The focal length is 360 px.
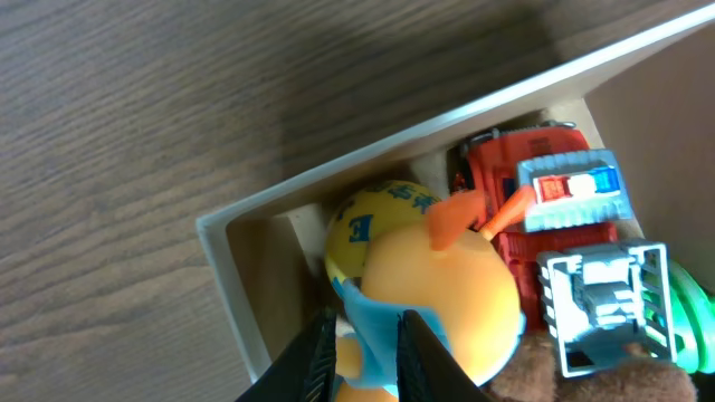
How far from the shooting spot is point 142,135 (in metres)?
0.219

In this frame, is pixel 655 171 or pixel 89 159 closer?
pixel 655 171

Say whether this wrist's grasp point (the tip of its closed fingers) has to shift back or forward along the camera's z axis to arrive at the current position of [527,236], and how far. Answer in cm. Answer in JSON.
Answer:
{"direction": "forward", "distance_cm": 4.6}

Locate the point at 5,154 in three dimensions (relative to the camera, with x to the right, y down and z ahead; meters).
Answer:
(-0.221, -0.029, 0.224)

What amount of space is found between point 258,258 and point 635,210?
0.195m

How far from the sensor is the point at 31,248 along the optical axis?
222 mm

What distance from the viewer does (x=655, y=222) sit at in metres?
0.180

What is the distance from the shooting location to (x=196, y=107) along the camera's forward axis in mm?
217

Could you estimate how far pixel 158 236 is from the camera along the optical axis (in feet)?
0.713

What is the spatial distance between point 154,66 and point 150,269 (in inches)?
4.86

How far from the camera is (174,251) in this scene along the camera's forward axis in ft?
0.711

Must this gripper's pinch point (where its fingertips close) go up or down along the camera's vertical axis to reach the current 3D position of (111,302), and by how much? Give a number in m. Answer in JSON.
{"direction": "down", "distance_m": 0.027}

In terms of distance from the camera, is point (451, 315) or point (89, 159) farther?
point (89, 159)

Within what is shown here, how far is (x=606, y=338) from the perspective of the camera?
125 mm

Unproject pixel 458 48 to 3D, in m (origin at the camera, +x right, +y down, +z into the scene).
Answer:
(0.057, -0.089, 0.209)

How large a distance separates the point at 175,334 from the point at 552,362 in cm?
20.1

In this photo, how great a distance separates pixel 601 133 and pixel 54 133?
0.323m

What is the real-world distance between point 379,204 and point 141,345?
6.96 inches

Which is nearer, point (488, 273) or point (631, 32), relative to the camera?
point (488, 273)

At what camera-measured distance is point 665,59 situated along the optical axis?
140 mm

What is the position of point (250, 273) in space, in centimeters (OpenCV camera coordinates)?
(-3.8, 2.5, 12.5)

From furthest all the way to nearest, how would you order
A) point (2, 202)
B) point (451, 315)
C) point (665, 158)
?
point (2, 202), point (665, 158), point (451, 315)

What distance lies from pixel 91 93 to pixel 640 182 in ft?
1.033

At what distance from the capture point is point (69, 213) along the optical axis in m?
0.221

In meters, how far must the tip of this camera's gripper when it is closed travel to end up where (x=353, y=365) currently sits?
0.018

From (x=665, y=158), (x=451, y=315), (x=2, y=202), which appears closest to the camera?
(x=451, y=315)

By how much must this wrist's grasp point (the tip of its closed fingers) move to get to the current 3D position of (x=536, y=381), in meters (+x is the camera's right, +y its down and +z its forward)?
(0.061, 0.027, 0.027)
